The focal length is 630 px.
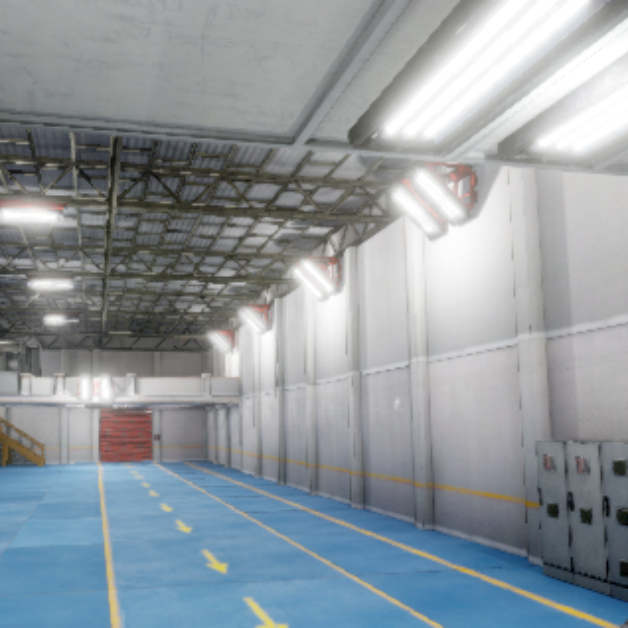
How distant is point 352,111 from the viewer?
3.78 m

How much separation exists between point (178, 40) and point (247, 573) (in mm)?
9271

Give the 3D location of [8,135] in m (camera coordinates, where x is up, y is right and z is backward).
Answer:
(4.08, -7.05, -14.00)

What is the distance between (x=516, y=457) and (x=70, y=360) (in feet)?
121

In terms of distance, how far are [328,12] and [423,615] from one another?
7649 millimetres

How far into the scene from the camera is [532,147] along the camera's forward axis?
4275 millimetres

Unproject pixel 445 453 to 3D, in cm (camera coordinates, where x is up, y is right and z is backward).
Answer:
(-328, 291, -1498)

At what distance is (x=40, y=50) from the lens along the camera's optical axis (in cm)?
294

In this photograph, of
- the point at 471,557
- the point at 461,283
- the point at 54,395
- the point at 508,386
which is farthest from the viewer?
the point at 54,395

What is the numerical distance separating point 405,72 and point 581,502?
28.6 ft

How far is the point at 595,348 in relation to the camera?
36.2 feet

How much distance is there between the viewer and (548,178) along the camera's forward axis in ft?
40.6

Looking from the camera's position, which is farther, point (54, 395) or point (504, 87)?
point (54, 395)

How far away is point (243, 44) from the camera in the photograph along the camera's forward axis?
3.06 metres

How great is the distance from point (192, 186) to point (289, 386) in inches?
434

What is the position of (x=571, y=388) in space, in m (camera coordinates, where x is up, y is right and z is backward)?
(-1.33, 4.26, -11.46)

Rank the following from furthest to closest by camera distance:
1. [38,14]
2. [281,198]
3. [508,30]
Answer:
[281,198]
[508,30]
[38,14]

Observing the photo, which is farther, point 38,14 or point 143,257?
point 143,257

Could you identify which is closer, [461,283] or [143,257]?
[461,283]

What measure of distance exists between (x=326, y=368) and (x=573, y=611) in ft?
46.2

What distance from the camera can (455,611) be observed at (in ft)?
27.9

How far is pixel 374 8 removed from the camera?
2903 mm

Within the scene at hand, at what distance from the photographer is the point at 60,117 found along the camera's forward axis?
356 cm
